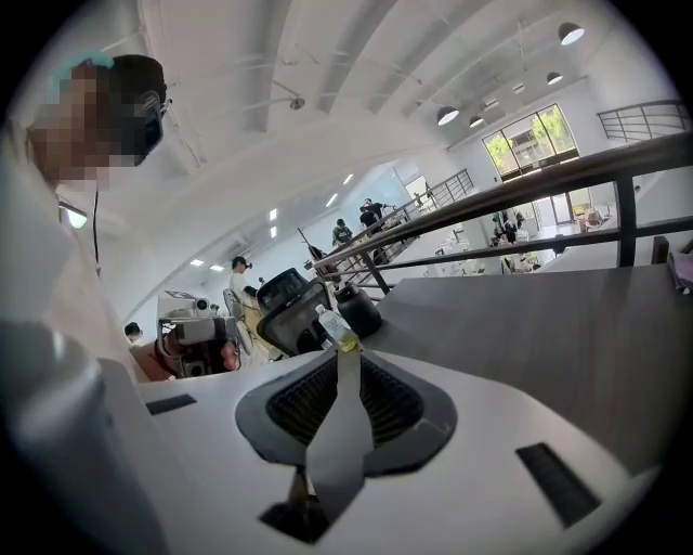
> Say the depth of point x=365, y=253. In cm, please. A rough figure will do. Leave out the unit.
104
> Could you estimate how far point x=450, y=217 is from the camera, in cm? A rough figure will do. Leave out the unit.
48
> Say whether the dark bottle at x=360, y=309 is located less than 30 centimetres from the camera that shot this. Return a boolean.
False
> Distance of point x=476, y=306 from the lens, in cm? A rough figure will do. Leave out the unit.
40
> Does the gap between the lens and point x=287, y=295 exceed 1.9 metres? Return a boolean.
False
